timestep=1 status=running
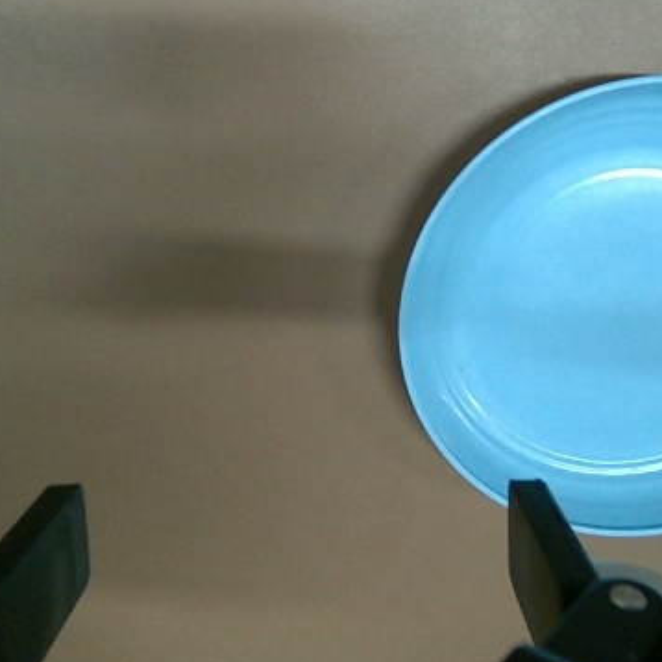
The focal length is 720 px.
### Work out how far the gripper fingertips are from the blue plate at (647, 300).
Roughly 7.9 inches.

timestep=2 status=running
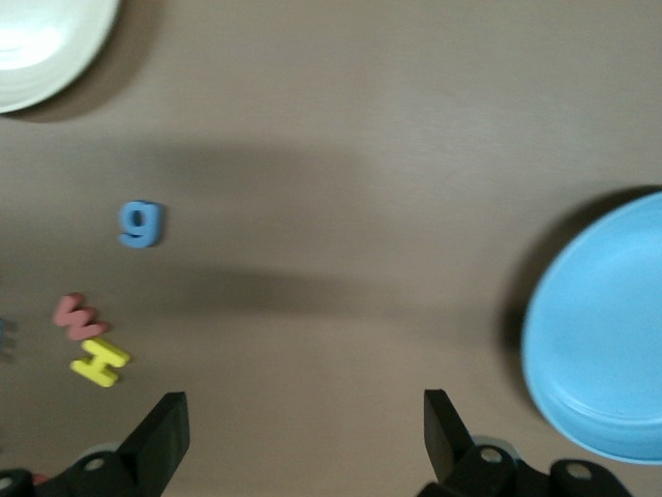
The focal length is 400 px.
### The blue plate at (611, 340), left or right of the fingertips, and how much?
8.5 inches to the right.

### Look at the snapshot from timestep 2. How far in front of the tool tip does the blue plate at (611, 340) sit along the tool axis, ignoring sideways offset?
Roughly 4.8 inches.

